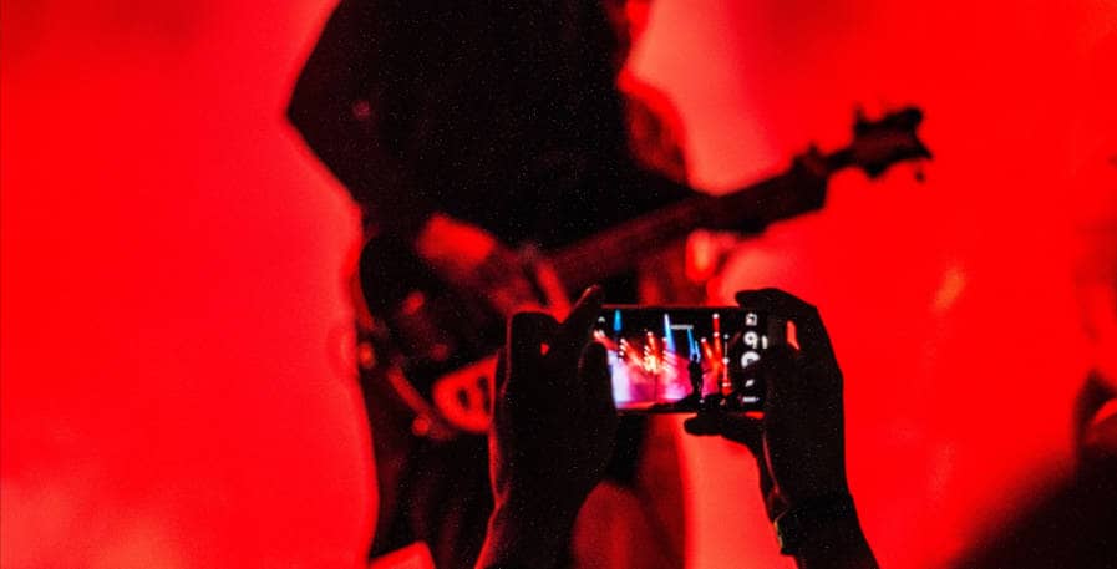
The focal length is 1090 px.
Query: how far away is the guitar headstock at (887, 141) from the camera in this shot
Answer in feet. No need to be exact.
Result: about 6 ft
